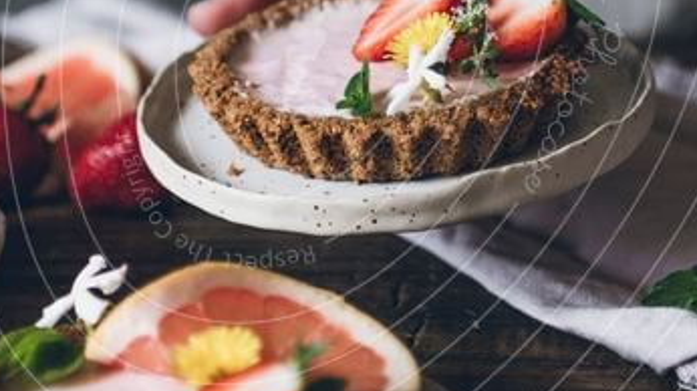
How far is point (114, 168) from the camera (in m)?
0.652
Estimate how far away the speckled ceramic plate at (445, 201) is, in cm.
58.4
